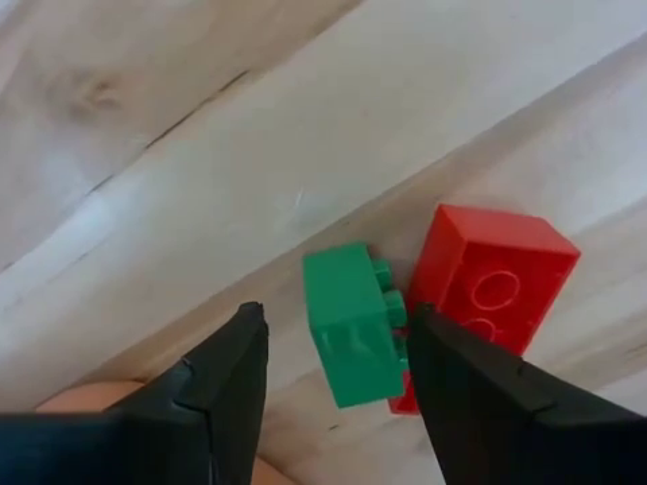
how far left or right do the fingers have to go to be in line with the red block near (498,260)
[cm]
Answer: 4.0 centimeters right
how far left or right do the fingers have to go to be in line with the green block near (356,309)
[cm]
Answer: 0.4 centimeters right
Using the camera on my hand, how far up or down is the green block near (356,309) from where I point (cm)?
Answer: 0.5 centimeters up
